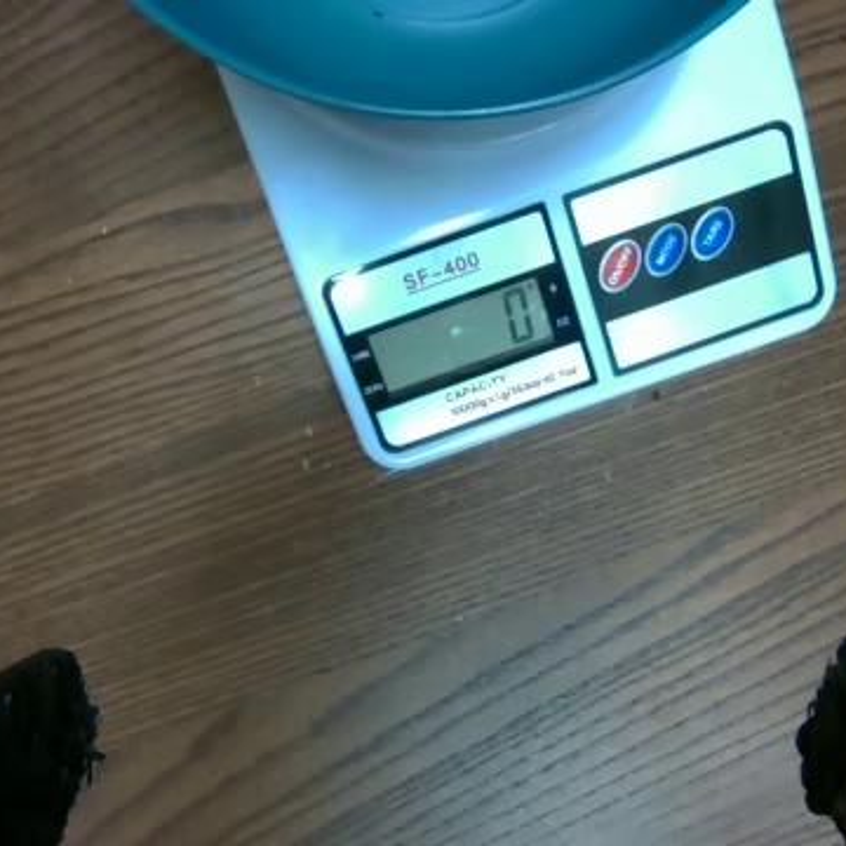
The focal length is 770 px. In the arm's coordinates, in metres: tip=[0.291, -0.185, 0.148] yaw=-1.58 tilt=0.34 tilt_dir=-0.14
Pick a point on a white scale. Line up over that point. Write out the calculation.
White scale: at (553, 254)
Where the gripper would land: (441, 471)
Offset right in the image ≈ 0.031 m
Offset up in the image ≈ 0.067 m
Image right, in the arm's axes = (cos(yaw), sin(yaw)) = (cos(-1.58), sin(-1.58)) = (-0.009, -1.000)
Image up, in the arm's axes = (-sin(yaw), cos(yaw)) = (1.000, -0.009)
Move = offset right × image right + offset up × image up = 0.031 × (-0.009, -1.000) + 0.067 × (1.000, -0.009) = (0.067, -0.032) m
Target = tip + move = (0.291, -0.185) + (0.067, -0.032) = (0.358, -0.217) m
Length of the move = √(0.067² + (-0.032)²) = 0.074 m
Lined up before moving (within 0.02 m)? 0.074 ≥ 0.02, so no
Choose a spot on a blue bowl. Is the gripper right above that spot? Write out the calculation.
Blue bowl: at (386, 57)
Where the gripper would land: (441, 471)
Offset right in the image ≈ -0.015 m
Offset up in the image ≈ 0.114 m
Image right, in the arm's axes = (cos(yaw), sin(yaw)) = (cos(-1.58), sin(-1.58)) = (-0.009, -1.000)
Image up, in the arm's axes = (-sin(yaw), cos(yaw)) = (1.000, -0.009)
Move = offset right × image right + offset up × image up = -0.015 × (-0.009, -1.000) + 0.114 × (1.000, -0.009) = (0.114, 0.014) m
Target = tip + move = (0.291, -0.185) + (0.114, 0.014) = (0.405, -0.171) m
Length of the move = √(0.114² + 0.014²) = 0.115 m
Lined up (within 0.02 m)? 0.115 ≥ 0.02, so no
